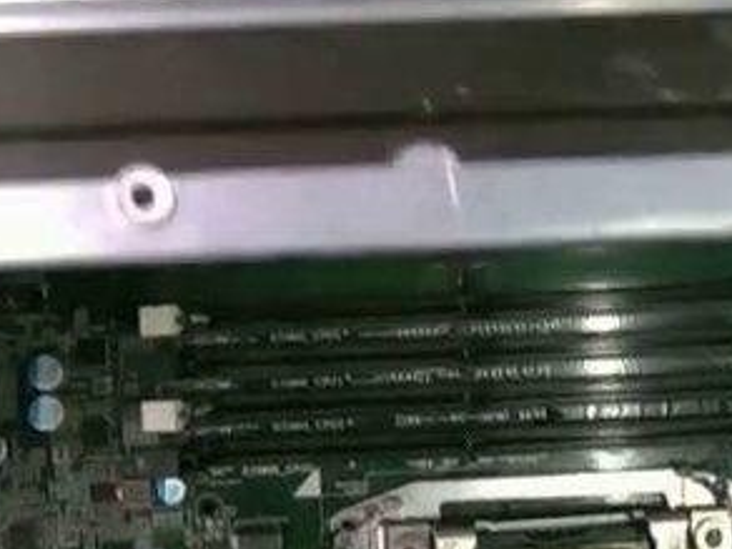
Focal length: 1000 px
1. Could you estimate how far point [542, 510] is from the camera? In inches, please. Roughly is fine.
9 in.
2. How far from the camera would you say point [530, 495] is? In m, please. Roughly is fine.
0.23 m.
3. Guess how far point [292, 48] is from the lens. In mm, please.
80 mm.
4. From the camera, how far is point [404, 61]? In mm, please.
81 mm.
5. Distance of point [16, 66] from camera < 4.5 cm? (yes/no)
No.
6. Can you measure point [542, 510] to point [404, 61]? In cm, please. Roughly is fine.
17 cm.
